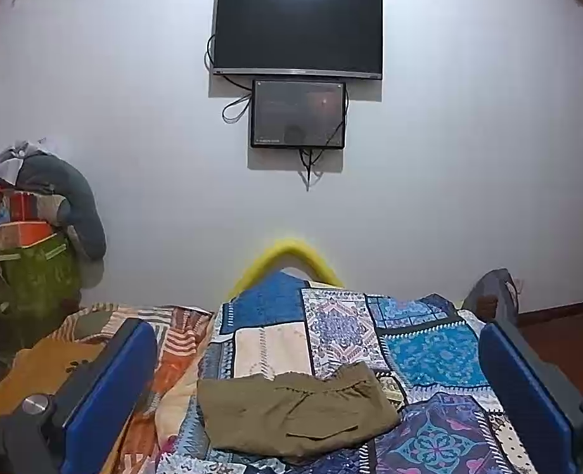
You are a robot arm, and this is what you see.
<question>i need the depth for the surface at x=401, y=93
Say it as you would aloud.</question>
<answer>one hundred sixty-four centimetres</answer>
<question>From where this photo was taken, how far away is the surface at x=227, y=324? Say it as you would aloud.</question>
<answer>ninety-four centimetres</answer>
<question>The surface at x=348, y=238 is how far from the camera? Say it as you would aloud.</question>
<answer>one hundred seventy-seven centimetres</answer>
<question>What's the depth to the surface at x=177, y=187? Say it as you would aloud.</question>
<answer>one hundred sixty-six centimetres</answer>
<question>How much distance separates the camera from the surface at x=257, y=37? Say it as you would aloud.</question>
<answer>one hundred forty-eight centimetres</answer>
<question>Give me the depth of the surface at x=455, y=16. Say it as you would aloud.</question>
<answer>one hundred fifty-six centimetres</answer>
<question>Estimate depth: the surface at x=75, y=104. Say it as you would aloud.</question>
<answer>one hundred fifty-four centimetres</answer>
